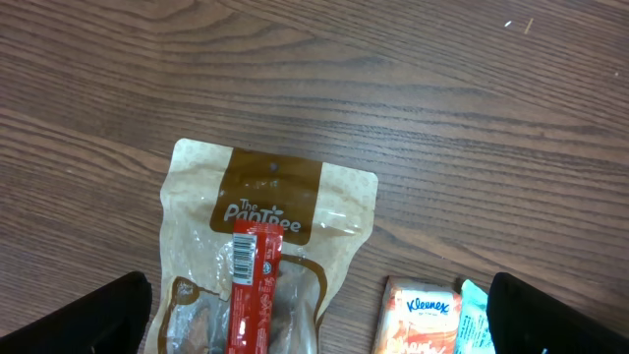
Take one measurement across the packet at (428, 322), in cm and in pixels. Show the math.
Real size ≈ 5.4 cm
Opposite edges: (381, 314), (457, 327)
Size in the image = √((457 − 381)² + (327 − 314)²) = 77 px
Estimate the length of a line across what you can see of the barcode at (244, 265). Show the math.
Real size ≈ 3.3 cm
Opposite edges: (244, 234), (244, 284)
Size in the image = 284 − 234 = 50 px
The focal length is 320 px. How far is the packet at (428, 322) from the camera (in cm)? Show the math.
Distance from the camera = focal length × real size ÷ size in the image = 320 × 5.4 ÷ 77 = 22.4 cm
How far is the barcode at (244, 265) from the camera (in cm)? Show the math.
Distance from the camera = focal length × real size ÷ size in the image = 320 × 3.3 ÷ 50 = 21.1 cm
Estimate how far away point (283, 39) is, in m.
0.243
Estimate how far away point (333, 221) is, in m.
0.226
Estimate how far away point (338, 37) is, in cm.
24.4
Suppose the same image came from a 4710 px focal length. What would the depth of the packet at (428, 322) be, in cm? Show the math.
Distance from the camera = focal length × real size ÷ size in the image = 4710 × 5.4 ÷ 77 = 330.3 cm
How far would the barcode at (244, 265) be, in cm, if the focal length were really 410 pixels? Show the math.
Distance from the camera = focal length × real size ÷ size in the image = 410 × 3.3 ÷ 50 = 27.1 cm
